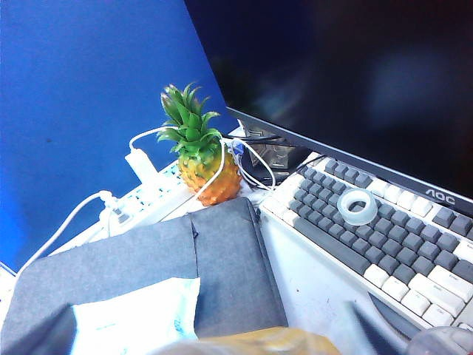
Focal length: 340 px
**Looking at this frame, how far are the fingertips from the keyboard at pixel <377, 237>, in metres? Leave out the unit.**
0.364

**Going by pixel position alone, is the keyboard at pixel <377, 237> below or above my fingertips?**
Above

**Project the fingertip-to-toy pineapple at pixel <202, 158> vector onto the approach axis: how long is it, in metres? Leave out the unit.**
0.407

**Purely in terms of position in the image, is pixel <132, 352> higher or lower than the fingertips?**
Lower

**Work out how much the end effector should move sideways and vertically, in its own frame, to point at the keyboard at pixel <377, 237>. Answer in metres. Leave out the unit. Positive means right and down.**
0.171, 0.197

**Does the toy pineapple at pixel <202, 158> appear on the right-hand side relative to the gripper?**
No

